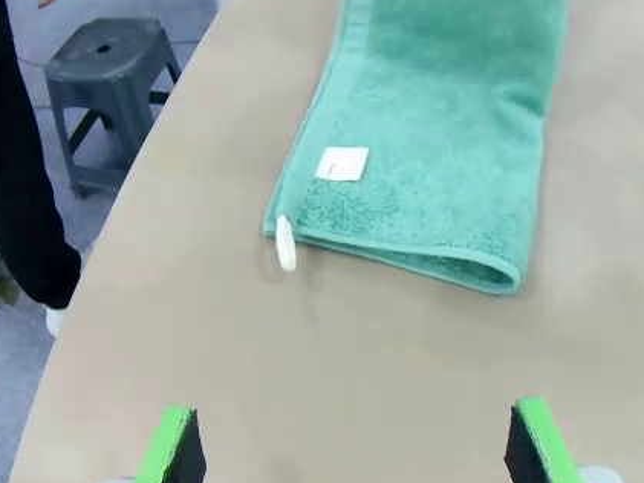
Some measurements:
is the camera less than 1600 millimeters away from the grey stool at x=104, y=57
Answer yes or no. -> yes
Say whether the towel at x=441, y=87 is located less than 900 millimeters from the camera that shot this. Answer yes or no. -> yes
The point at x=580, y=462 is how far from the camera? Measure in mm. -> 267 millimeters
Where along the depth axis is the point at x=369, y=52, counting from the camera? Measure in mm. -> 426 millimeters
